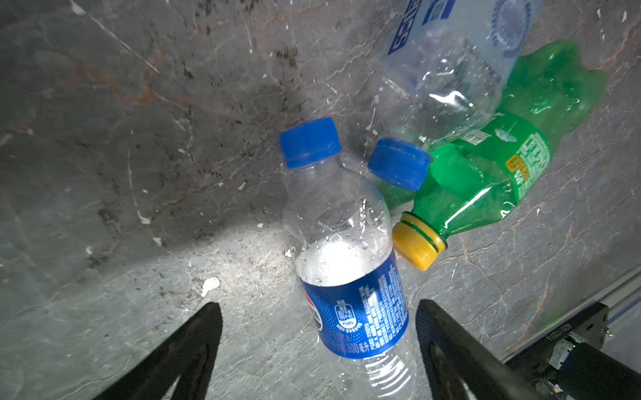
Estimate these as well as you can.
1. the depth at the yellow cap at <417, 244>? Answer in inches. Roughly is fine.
The depth is 5 in.
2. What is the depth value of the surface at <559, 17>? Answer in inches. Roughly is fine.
Close to 8 in.
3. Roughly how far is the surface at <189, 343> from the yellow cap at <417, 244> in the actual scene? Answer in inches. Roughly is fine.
About 5 in, straight-line.
